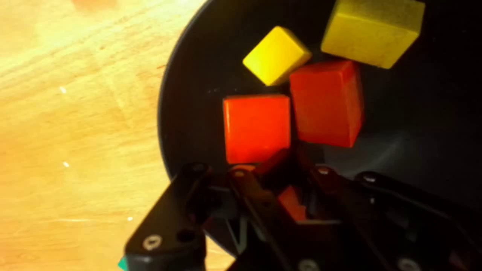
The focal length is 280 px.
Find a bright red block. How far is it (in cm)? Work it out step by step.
Location: (258, 130)
Edges: (224, 130), (290, 127)
Size in the image = sqrt((290 - 224)^2 + (130 - 127)^2) = 66 px
True size: about 3.5 cm
Depth = focal length * true size / size in the image = 280 * 3.5 / 66 = 14.8 cm
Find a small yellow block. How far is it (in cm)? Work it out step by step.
Location: (274, 56)
Edges: (257, 77), (297, 38)
Size in the image = sqrt((297 - 257)^2 + (77 - 38)^2) = 56 px
True size: about 2.7 cm
Depth = focal length * true size / size in the image = 280 * 2.7 / 56 = 13.5 cm
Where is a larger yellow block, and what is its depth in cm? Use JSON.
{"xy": [371, 35], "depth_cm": 12.4}
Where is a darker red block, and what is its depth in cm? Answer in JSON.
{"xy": [324, 105], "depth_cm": 14.2}
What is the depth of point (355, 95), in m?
0.149
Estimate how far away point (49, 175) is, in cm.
26.5
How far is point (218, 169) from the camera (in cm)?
16.4
